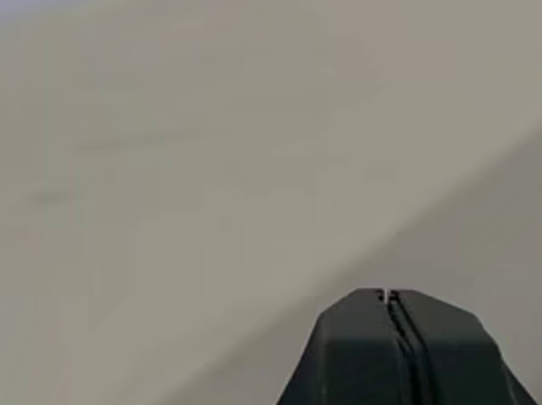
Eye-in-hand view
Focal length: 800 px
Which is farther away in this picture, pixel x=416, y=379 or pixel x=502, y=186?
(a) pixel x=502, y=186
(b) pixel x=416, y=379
a
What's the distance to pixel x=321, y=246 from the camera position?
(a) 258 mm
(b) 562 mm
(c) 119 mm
a
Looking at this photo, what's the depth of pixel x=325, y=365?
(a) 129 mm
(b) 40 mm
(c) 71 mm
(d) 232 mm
c
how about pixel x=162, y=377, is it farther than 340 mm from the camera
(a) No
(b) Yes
a
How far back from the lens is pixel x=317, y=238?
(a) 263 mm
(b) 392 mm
a
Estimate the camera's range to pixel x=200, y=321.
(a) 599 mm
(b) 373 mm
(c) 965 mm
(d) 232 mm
d
